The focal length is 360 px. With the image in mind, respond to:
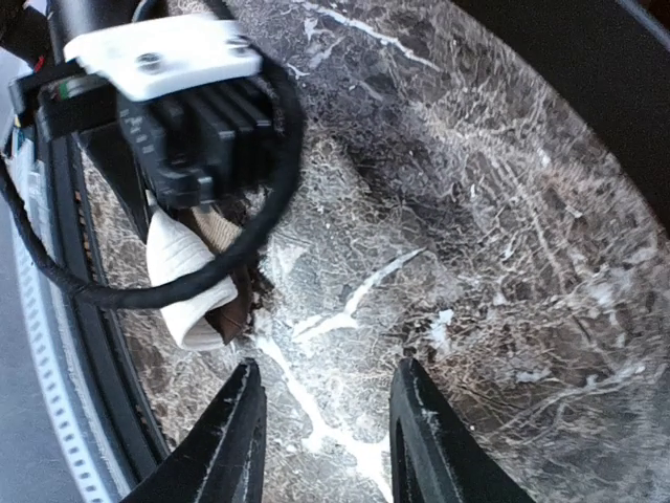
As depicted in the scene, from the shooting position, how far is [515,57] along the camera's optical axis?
0.154 meters

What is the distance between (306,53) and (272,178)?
14.4cm

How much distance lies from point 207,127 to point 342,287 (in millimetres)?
109

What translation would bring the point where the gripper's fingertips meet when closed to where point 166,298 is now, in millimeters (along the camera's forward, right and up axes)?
(4, -41, 18)

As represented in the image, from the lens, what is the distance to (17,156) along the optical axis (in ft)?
0.948

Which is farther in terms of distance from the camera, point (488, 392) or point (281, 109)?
point (488, 392)

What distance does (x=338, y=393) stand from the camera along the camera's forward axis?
158 millimetres

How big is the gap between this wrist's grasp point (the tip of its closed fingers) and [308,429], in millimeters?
97

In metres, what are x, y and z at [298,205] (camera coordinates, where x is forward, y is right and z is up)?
(0.178, -0.013, 0.023)

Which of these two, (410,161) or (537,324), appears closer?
(537,324)

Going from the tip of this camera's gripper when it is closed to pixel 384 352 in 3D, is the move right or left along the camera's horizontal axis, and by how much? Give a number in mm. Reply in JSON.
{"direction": "right", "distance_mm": 26}

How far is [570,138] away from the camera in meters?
0.141

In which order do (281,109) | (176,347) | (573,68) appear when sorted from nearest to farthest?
(281,109) → (573,68) → (176,347)

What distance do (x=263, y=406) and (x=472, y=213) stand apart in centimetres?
12.1

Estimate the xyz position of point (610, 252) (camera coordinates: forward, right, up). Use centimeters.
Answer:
(12.9, 13.1, 0.0)

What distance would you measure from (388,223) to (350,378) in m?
0.073

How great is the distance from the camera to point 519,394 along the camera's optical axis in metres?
0.133

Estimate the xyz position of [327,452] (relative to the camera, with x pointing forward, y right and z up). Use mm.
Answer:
(155, 1, -96)

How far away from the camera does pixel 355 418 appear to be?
15.4 cm

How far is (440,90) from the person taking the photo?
0.164 m

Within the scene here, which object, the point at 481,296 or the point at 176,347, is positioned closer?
the point at 481,296

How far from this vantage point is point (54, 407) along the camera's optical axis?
0.215 meters

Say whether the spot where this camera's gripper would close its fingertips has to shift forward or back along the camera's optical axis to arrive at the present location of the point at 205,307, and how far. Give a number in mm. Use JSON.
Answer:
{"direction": "forward", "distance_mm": 65}

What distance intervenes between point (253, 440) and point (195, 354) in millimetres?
128

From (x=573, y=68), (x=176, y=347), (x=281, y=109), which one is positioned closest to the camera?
(x=281, y=109)

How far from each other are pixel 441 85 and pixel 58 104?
17.2 centimetres

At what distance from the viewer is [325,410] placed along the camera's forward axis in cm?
15.9
